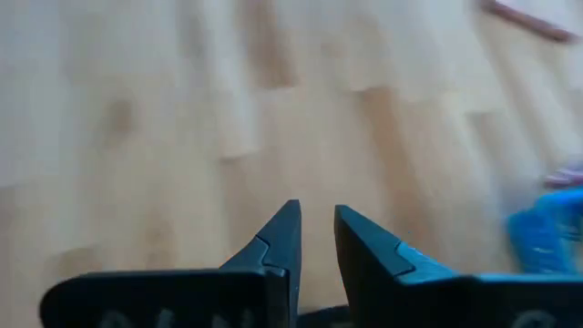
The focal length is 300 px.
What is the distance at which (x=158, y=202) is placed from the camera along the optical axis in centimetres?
23.5

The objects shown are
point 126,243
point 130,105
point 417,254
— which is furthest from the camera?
point 130,105

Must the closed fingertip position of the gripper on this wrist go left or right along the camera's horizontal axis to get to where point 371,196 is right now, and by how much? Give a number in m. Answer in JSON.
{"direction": "right", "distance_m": 0.049}

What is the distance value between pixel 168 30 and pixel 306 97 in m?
0.14

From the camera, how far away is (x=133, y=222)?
232mm

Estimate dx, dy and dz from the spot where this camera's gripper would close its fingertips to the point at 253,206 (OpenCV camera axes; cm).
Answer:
(-4.5, 1.5, 12.7)

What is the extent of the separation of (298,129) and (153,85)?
0.13 m

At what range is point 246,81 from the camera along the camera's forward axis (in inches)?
10.15

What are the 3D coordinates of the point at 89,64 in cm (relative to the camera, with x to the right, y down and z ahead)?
(-18.4, -8.9, 25.9)

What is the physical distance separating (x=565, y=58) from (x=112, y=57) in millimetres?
408

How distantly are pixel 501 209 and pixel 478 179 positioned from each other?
0.096ft

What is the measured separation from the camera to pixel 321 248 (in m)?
0.23

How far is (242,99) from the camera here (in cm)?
25.4

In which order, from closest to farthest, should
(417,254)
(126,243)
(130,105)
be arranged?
(417,254)
(126,243)
(130,105)

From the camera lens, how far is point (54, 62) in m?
0.26

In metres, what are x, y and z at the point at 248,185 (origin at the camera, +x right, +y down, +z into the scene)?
(-0.039, 0.017, 0.239)

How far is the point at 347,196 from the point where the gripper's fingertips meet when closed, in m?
0.13

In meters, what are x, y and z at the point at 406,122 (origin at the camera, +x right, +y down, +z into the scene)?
(0.094, -0.036, 0.252)

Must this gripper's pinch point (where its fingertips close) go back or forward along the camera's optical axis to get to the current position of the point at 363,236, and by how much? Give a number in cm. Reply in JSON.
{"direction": "back", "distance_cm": 3.1}

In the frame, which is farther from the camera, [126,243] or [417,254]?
[126,243]

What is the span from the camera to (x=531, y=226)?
206mm

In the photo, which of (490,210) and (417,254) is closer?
(417,254)

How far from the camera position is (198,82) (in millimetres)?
257

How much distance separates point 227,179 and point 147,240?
3.05 inches

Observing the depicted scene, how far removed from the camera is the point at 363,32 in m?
0.27

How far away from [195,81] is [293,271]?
0.23 metres
